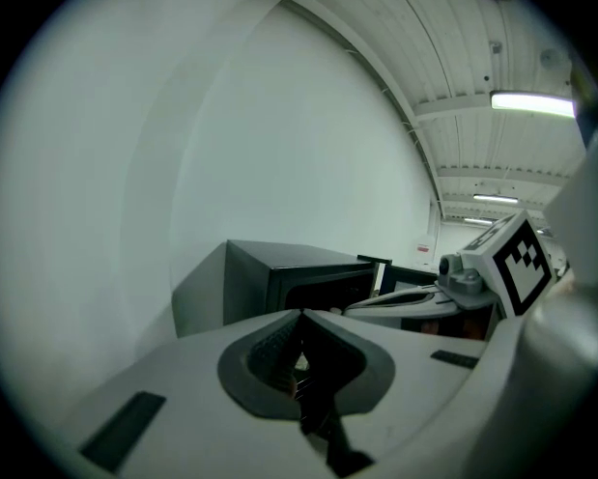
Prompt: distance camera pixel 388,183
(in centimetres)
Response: 114.5 centimetres

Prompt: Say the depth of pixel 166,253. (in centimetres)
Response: 32.2 centimetres

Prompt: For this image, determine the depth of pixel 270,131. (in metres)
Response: 0.505 metres

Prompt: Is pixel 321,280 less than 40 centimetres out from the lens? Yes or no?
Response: yes

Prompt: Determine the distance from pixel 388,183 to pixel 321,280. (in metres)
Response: 1.303 metres

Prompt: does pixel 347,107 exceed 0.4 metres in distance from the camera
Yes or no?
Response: yes

